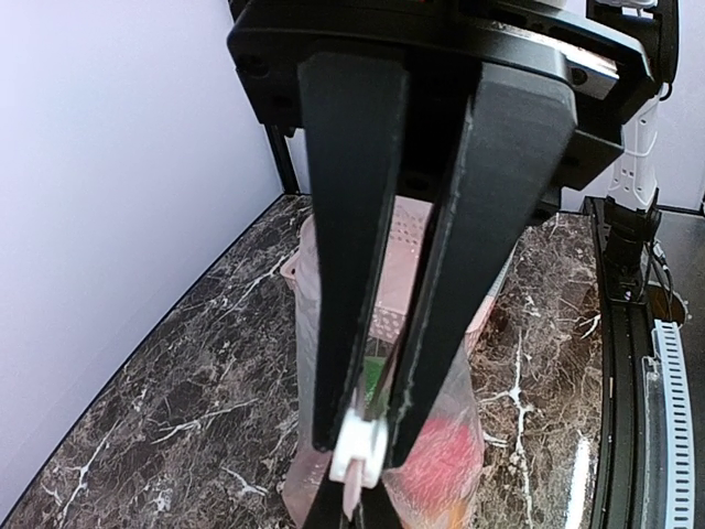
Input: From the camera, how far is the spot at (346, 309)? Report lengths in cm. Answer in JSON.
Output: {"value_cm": 6.5}
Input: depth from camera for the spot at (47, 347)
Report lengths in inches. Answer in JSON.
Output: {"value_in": 18.2}
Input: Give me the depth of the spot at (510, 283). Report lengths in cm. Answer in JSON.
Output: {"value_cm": 54.2}
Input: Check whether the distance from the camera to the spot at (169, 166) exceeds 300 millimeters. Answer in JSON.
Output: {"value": true}
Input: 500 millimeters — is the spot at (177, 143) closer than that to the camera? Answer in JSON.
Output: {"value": false}
